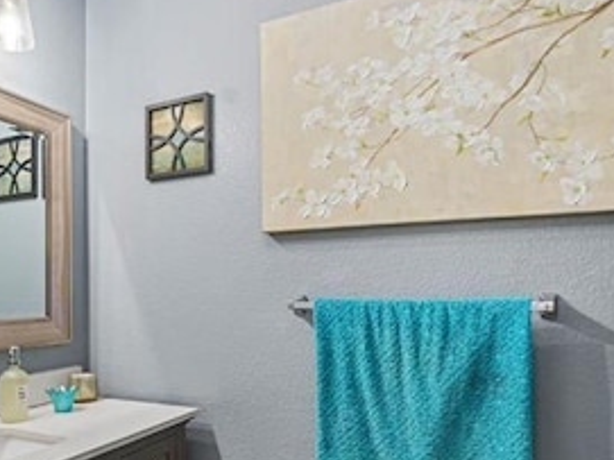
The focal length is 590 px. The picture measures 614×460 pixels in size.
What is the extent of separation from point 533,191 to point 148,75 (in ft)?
3.88

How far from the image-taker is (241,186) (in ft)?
5.64

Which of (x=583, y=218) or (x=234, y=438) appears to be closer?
(x=583, y=218)

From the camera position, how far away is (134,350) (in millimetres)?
1809

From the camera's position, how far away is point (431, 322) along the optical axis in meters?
1.41

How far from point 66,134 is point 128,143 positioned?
200mm

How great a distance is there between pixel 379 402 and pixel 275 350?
336 mm

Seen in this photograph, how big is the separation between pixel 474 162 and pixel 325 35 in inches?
20.6

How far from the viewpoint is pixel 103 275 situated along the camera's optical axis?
1888 millimetres

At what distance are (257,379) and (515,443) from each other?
0.68m

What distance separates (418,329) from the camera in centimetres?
142

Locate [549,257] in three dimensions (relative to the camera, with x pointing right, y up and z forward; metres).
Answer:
(0.53, -0.07, 1.40)

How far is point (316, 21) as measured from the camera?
1647mm

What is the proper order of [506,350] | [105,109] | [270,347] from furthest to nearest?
[105,109], [270,347], [506,350]

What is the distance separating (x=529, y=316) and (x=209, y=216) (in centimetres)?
90

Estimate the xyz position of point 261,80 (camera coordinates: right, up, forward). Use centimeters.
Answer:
(-14, 40, 170)

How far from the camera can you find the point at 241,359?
1.66m

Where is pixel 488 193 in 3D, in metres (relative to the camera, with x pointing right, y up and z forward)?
(0.40, 0.07, 1.43)

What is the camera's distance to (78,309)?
187 cm

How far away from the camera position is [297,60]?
1657 millimetres

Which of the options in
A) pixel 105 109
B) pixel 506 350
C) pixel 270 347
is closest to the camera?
pixel 506 350

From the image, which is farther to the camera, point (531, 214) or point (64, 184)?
point (64, 184)

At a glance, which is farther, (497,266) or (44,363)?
(44,363)
